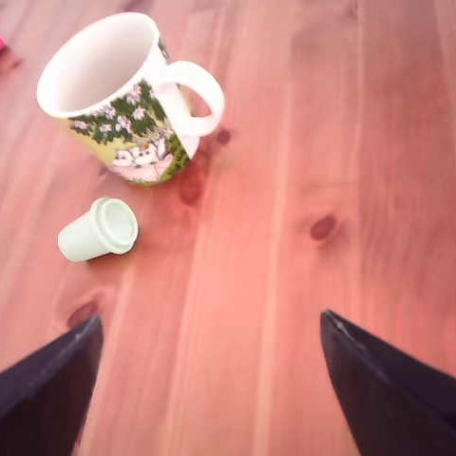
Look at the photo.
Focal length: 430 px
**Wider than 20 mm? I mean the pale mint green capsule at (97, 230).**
yes

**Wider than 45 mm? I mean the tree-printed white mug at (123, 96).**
yes

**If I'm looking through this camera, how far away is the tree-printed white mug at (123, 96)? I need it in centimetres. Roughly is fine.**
The depth is 23 cm.

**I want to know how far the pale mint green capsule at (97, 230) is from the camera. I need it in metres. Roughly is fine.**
Roughly 0.26 m.

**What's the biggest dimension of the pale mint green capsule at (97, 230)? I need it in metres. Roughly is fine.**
About 0.05 m.

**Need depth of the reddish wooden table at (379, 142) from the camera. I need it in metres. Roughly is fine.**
0.24 m, roughly.

